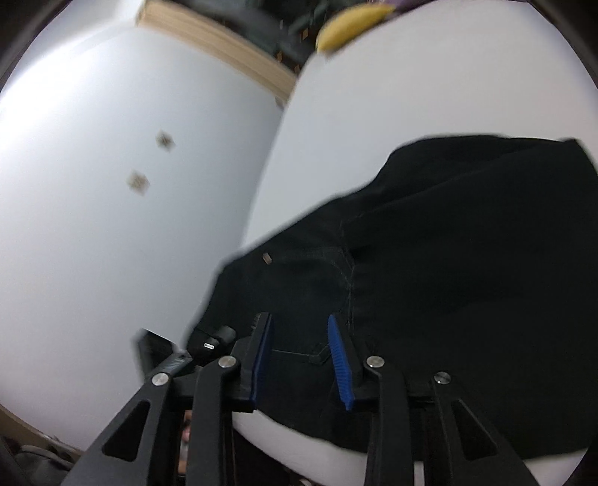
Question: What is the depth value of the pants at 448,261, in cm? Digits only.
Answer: 17.3

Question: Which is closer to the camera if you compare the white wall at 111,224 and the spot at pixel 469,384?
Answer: spot at pixel 469,384

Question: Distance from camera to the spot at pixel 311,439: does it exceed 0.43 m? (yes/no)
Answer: no

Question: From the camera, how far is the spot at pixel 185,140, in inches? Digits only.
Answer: 46.0

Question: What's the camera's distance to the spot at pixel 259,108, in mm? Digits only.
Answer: 1626

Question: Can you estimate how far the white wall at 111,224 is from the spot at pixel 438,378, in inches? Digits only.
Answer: 48.9

